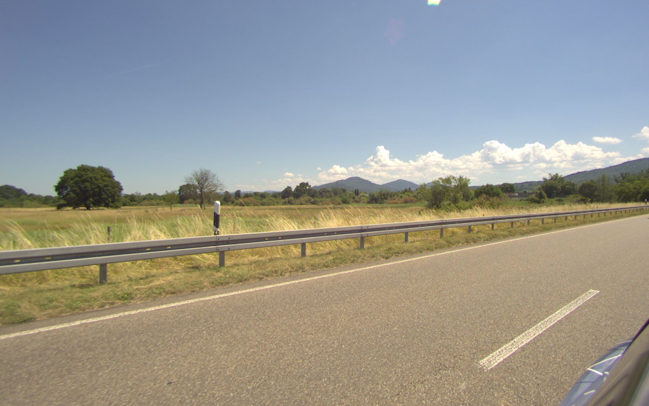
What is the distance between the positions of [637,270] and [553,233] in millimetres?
7678

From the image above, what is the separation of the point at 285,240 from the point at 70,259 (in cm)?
381

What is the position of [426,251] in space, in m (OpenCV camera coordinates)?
(2.75, 1.27, 9.45)

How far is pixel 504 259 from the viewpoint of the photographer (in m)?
8.46

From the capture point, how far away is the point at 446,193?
180ft

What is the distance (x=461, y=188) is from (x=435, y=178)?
162 inches

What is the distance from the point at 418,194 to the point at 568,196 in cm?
2838

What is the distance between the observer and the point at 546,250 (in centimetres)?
980

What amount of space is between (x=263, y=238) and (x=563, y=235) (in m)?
12.5

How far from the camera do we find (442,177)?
5561cm

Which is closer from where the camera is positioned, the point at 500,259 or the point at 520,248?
the point at 500,259

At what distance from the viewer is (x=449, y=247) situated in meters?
10.3

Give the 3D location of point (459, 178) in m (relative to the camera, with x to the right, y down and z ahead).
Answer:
(20.50, -3.64, 53.30)

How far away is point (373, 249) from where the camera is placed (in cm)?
902

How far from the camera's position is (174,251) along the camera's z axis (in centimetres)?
607

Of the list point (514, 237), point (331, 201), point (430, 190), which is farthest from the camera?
point (430, 190)

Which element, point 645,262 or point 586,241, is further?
point 586,241

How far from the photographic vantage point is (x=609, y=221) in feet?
70.5

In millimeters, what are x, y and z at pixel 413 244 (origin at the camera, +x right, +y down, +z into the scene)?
(2516, 1145, 9977)

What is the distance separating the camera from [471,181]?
53587mm

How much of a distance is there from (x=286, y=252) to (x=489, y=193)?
146 feet

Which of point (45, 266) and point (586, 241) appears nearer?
point (45, 266)

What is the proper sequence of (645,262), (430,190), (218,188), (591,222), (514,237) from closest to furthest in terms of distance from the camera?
(645,262)
(514,237)
(591,222)
(430,190)
(218,188)
